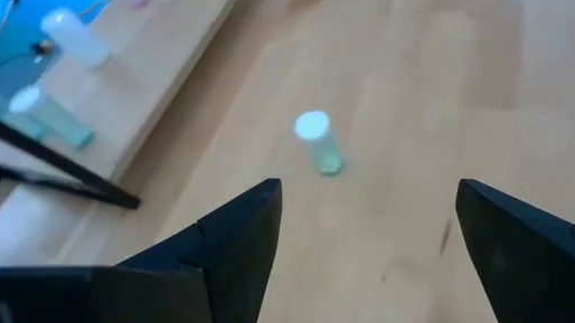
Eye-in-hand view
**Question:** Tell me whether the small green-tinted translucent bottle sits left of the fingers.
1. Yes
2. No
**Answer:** 1.

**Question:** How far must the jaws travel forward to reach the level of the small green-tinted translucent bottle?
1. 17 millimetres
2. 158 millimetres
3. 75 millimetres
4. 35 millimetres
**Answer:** 2.

